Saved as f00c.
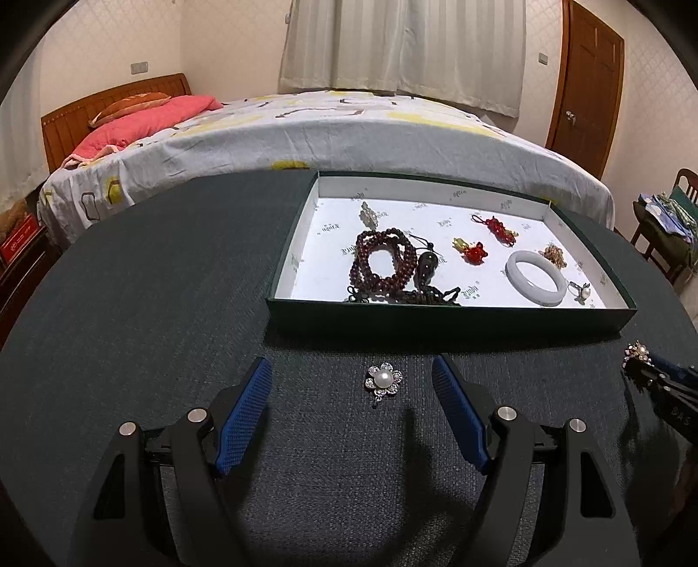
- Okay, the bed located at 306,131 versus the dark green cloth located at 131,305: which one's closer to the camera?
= dark green cloth
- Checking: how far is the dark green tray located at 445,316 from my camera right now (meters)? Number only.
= 0.146
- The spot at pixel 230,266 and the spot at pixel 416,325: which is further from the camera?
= spot at pixel 230,266
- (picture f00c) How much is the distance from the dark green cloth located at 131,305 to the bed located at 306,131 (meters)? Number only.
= 0.436
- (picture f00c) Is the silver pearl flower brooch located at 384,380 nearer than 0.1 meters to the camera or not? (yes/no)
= no
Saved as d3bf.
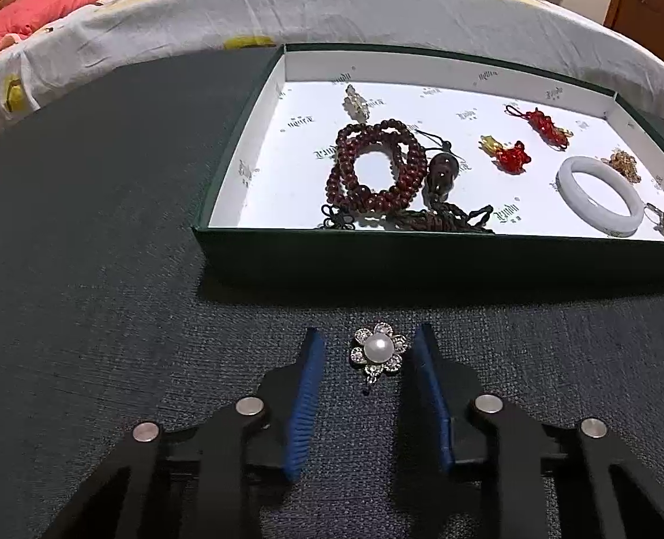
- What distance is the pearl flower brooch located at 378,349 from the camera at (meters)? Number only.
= 0.124
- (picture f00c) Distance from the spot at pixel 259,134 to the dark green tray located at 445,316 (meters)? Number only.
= 0.514
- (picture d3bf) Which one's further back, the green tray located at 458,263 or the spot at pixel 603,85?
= spot at pixel 603,85
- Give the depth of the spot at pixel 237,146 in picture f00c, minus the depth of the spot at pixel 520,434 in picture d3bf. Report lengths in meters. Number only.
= 0.400
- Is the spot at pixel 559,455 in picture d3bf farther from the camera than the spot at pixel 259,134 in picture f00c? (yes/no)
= no
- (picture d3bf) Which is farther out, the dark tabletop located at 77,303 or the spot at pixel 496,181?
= spot at pixel 496,181
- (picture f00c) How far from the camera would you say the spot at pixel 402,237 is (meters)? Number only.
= 0.224
